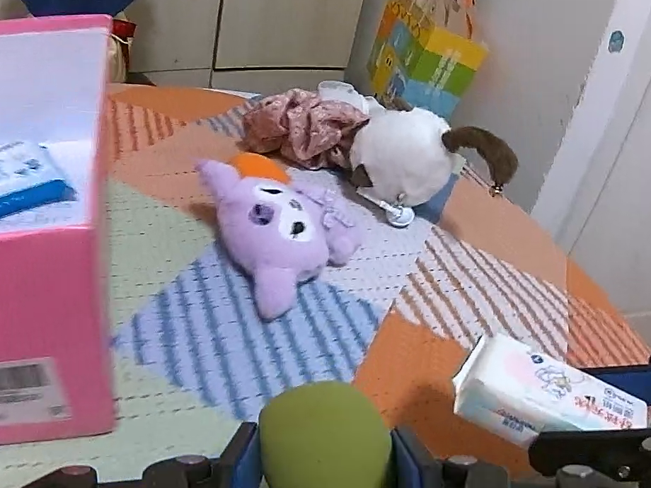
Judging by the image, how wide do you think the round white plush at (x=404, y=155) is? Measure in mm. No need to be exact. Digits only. 71
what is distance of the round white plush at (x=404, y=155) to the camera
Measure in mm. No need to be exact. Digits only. 352
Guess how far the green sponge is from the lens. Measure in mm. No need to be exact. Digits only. 135
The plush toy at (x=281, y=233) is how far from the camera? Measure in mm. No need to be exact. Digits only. 296
